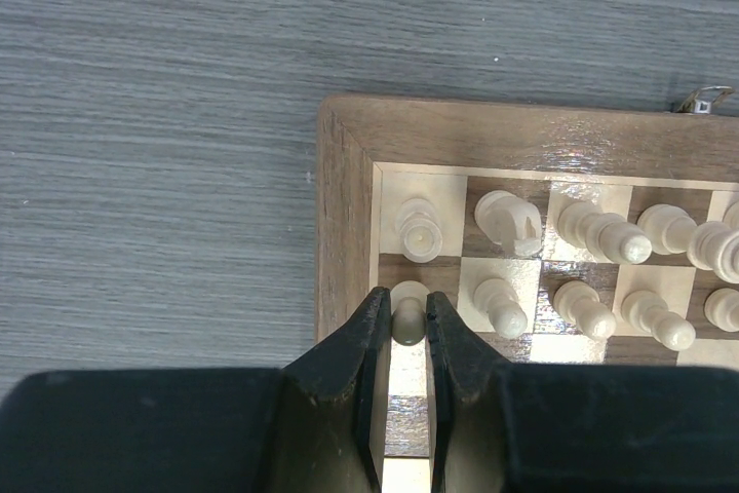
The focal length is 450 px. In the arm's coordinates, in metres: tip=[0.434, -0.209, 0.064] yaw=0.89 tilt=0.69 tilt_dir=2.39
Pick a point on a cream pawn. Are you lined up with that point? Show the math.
Cream pawn: at (409, 325)
Spot straight below the gripper: (405, 302)
Error right in the image ~ 0.000 m
Error up in the image ~ -0.004 m
Image right, in the arm's axes = (cos(yaw), sin(yaw)) = (cos(0.89), sin(0.89)) = (0.629, 0.777)
Image up, in the arm's axes = (-sin(yaw), cos(yaw)) = (-0.777, 0.629)
Move = error right * image right + error up * image up = 0.000 * (0.629, 0.777) + (-0.004) * (-0.777, 0.629) = (0.003, -0.003) m
New position = tip + move = (0.434, -0.209) + (0.003, -0.003) = (0.437, -0.212) m
Distance to move = sqrt(0.003**2 + (-0.003)**2) = 0.004 m
Lined up (within 0.02 m)? 0.004 < 0.02, so yes
